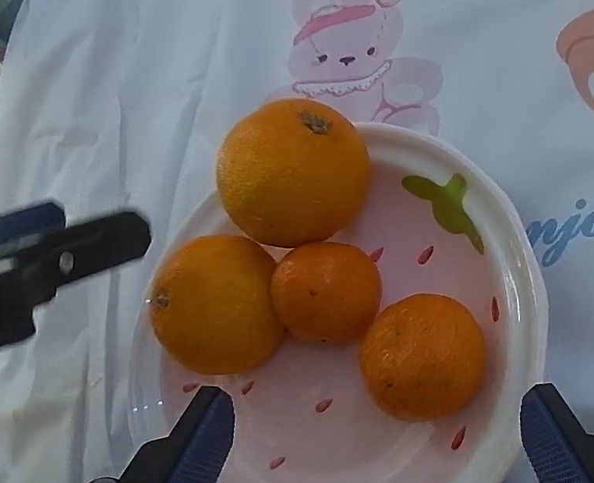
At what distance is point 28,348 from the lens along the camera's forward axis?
0.303 metres

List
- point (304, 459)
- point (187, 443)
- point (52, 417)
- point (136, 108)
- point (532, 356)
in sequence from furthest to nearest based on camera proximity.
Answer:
1. point (136, 108)
2. point (52, 417)
3. point (304, 459)
4. point (532, 356)
5. point (187, 443)

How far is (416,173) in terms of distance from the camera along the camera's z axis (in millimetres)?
190

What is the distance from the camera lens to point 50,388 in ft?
0.903

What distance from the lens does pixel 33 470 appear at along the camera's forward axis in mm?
265

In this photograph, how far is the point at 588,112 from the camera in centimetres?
15.9

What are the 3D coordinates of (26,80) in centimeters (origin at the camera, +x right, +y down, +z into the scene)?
(-26.8, -15.5, 39.6)

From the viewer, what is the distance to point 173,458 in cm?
8.7

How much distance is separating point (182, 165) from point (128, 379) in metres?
0.131

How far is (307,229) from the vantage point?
0.183 m

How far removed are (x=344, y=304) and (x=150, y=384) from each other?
0.117 meters

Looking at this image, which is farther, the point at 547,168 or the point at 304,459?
the point at 304,459

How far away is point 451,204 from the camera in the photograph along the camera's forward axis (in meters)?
0.177

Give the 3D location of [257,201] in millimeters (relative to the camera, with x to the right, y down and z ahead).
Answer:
(-15, -15, 180)

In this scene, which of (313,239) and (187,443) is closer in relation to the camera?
(187,443)

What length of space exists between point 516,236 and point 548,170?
37 millimetres

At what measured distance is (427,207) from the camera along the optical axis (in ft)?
0.616

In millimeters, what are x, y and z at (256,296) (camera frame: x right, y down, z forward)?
(-16, 22, 192)

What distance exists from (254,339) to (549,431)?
0.424 ft

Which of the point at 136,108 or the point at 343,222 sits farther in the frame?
the point at 136,108

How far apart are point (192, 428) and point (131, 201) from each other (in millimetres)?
236

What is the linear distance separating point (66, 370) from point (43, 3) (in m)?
0.361

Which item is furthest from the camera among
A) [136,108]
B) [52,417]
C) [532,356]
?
[136,108]
